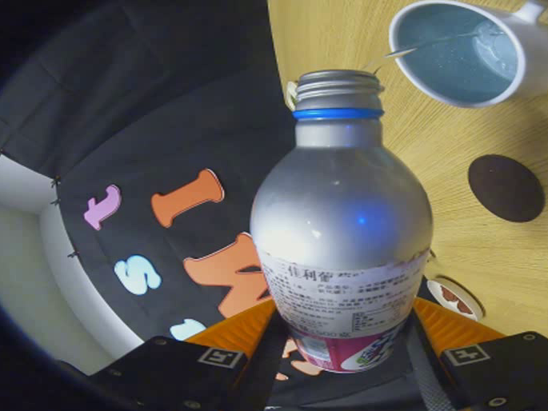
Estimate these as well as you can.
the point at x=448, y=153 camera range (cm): 21.2
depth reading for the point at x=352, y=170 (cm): 7.3
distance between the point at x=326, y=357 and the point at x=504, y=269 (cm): 26.6
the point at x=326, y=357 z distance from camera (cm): 10.2
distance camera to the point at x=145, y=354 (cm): 7.3
